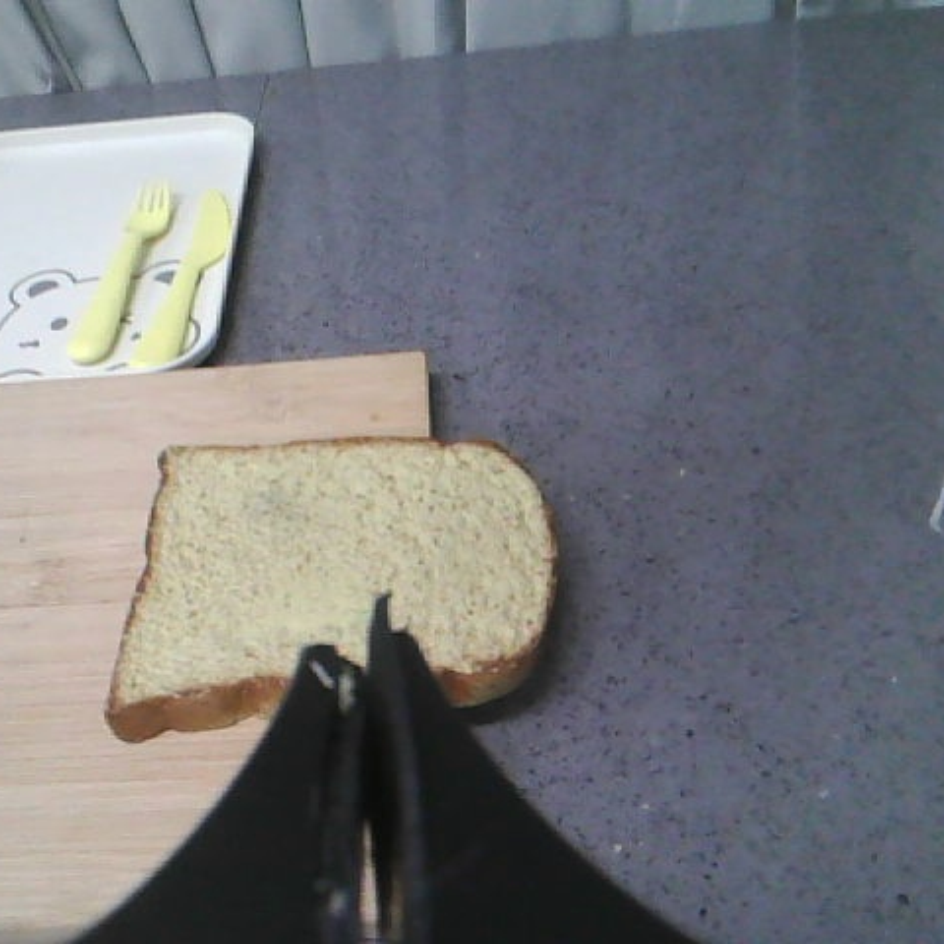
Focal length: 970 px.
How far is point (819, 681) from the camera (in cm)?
31.0
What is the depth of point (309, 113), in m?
0.65
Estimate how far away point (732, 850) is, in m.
0.28
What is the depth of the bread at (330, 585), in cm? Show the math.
Physical span ≈ 13.8 cm
Opposite edges: (135, 594), (553, 576)
Span in the image = √((553 - 135)² + (594 - 576)²) = 418 px
Distance = focal length · physical span / span in the image = 970 · 13.8 / 418 = 32.0 cm
